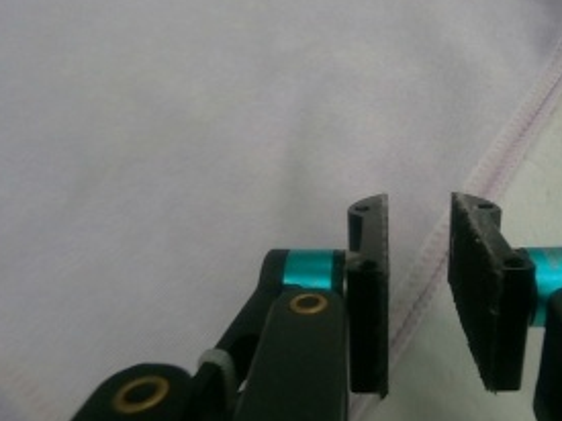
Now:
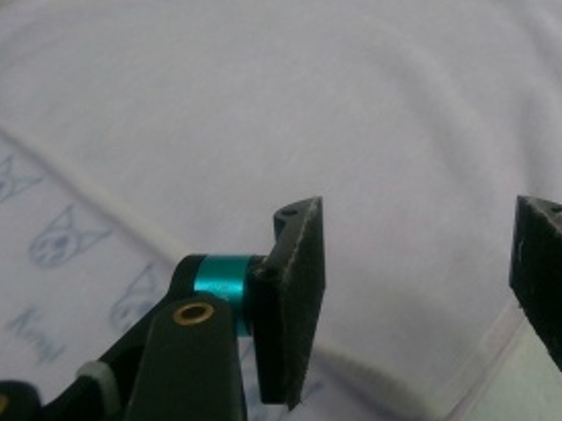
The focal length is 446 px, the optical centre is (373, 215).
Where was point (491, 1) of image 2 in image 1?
out of view
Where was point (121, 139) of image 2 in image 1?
[142, 22]
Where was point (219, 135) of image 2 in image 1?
[245, 16]
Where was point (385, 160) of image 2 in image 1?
[418, 34]
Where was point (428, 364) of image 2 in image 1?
hidden
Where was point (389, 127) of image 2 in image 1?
[419, 5]
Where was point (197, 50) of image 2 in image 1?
out of view
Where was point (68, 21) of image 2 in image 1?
out of view
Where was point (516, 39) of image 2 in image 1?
out of view
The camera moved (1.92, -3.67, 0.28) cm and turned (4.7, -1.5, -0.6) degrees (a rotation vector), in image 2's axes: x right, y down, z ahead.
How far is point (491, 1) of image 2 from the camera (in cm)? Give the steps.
Same point in image 1: out of view, so can't triangulate
Depth by eye ≈ 25.2 cm
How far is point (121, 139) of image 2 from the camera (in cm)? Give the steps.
Same point in image 1: (142, 22)
Lens distortion: small
Without the rotation = (142, 22) rotated by (-4.7, 1.5, 0.6) degrees = (165, 64)
Shift in y = 64 - 139 = -75 px
Pixels from centre = 64 - 215 = -151 px
Depth = (focal length · move down - pixels from centre · move ahead) / shift = (446 · (-3.67) - (-151) · 0.28) / (-75) = (-1636.82 - (-42.28)) / (-75) = -1594.54 / (-75) = 21.3 cm
